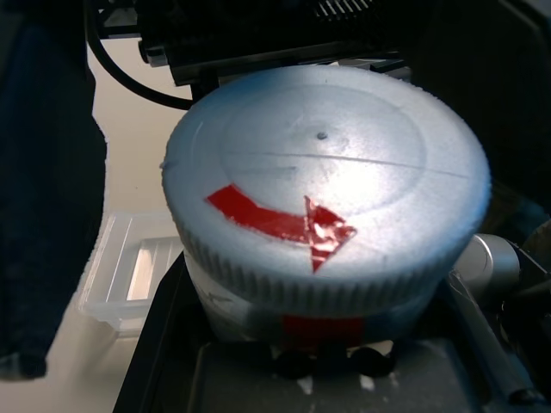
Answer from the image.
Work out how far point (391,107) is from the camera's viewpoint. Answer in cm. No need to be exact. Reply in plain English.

Looking through the camera, point (391,107) is about 7 cm away.

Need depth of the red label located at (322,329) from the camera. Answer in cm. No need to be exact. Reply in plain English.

The red label located at (322,329) has a depth from the camera of 6 cm.

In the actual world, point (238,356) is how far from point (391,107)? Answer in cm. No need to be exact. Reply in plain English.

The segment joining point (238,356) and point (391,107) has a length of 6 cm.

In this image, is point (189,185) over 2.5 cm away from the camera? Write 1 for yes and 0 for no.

1

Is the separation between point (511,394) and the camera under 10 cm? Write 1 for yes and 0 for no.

1

